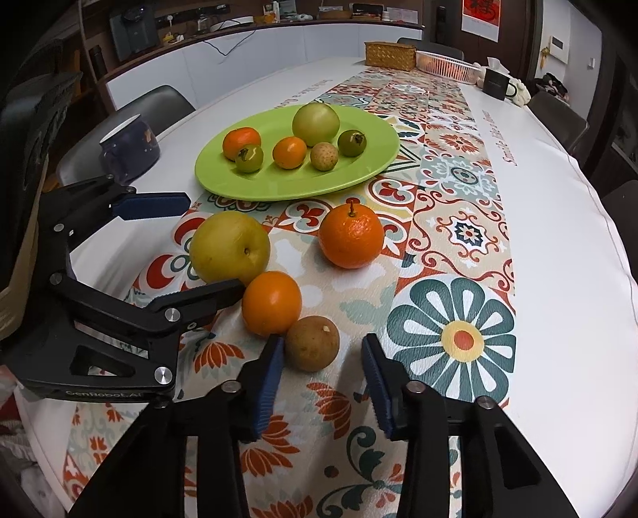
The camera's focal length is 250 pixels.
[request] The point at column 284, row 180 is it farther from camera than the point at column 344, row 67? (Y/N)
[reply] N
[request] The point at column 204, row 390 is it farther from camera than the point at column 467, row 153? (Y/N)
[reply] N
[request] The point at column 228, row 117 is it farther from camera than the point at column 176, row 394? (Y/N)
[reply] Y
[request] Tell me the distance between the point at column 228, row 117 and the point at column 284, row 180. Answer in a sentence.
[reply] The direct distance between the point at column 228, row 117 and the point at column 284, row 180 works out to 28.0 centimetres.
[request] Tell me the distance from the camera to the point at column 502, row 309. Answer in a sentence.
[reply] The range from the camera to the point at column 502, row 309 is 13.6 centimetres.
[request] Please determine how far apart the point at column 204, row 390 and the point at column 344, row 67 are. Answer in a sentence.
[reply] distance from the point at column 204, row 390 to the point at column 344, row 67 is roughly 87.3 centimetres
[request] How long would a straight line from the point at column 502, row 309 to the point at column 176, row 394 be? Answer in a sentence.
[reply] The real-world distance between the point at column 502, row 309 and the point at column 176, row 394 is approximately 22.0 centimetres.
